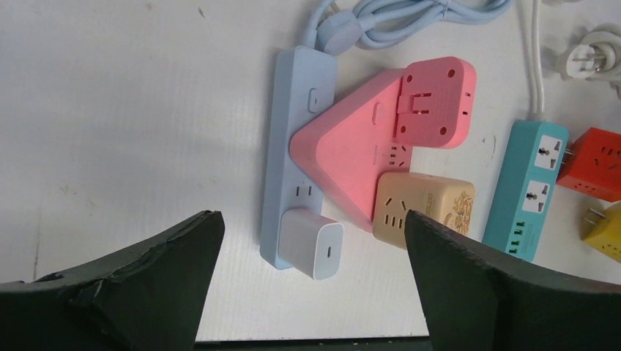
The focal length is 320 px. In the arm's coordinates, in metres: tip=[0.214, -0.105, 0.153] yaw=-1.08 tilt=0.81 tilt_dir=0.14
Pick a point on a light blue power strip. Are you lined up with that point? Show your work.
Light blue power strip: pixel (305, 78)
Spot straight below the gripper: (265, 183)
Error right in the picture ≈ 0.027 m
Error up in the picture ≈ 0.081 m
Picture right, in the arm's axes = (cos(yaw), sin(yaw)) = (cos(-1.08), sin(-1.08)) = (0.471, -0.882)
Picture up, in the arm's axes = (-sin(yaw), cos(yaw)) = (0.882, 0.471)
Move = error right × picture right + error up × picture up = 0.027 × (0.471, -0.882) + 0.081 × (0.882, 0.471) = (0.084, 0.014) m
New position = tip + move = (0.214, -0.105) + (0.084, 0.014) = (0.298, -0.091) m
Length of the move = √(0.084² + 0.014²) = 0.085 m
Lined up (within 0.02 m)? 0.085 ≥ 0.02, so no
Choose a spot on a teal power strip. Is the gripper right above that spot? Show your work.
Teal power strip: pixel (537, 139)
Spot straight below the gripper: (265, 183)
Error right in the picture ≈ 0.281 m
Error up in the picture ≈ 0.036 m
Picture right, in the arm's axes = (cos(yaw), sin(yaw)) = (cos(-1.08), sin(-1.08)) = (0.471, -0.882)
Picture up, in the arm's axes = (-sin(yaw), cos(yaw)) = (0.882, 0.471)
Move = error right × picture right + error up × picture up = 0.281 × (0.471, -0.882) + 0.036 × (0.882, 0.471) = (0.164, -0.231) m
New position = tip + move = (0.214, -0.105) + (0.164, -0.231) = (0.378, -0.336) m
Length of the move = √(0.164² + (-0.231)²) = 0.283 m
Lined up (within 0.02 m)? 0.283 ≥ 0.02, so no
